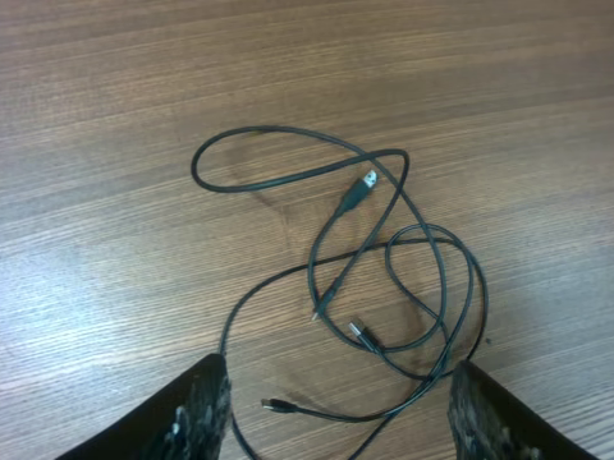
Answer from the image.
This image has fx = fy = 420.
<question>Estimate the camera's range to the spot at pixel x=491, y=141.</question>
<answer>15.1 inches</answer>
<question>Report the depth value at the spot at pixel x=585, y=327.</question>
<answer>14.2 inches</answer>
<question>Estimate depth: the spot at pixel x=453, y=251.</question>
<answer>14.3 inches</answer>
<question>Tell me how far into the scene the spot at pixel x=337, y=50 sits, measured from the camera.</question>
<answer>15.3 inches</answer>
<question>What's the depth of the spot at pixel x=280, y=219 in this frame?</question>
<answer>14.0 inches</answer>
<question>does the spot at pixel x=357, y=242 sit further than 20 inches away from the lens
Yes or no?</question>
<answer>no</answer>
